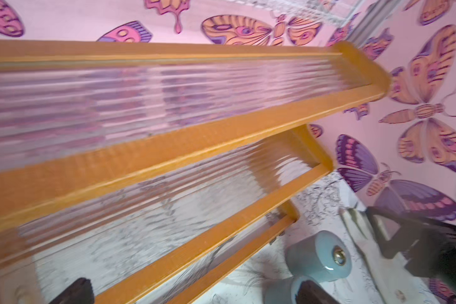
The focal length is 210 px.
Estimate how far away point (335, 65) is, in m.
0.32
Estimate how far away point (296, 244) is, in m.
0.44
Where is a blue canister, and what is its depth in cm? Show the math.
Pixel: (318, 258)
Endpoints: (292, 274), (346, 247)
Span in the image = sqrt((346 - 292)**2 + (274 - 247)**2) = 60 px
Actual span ~ 11.0 cm
Depth = focal length * actual span / span in the image = 210 * 11.0 / 60 = 38.5 cm
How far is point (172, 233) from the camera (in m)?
0.40
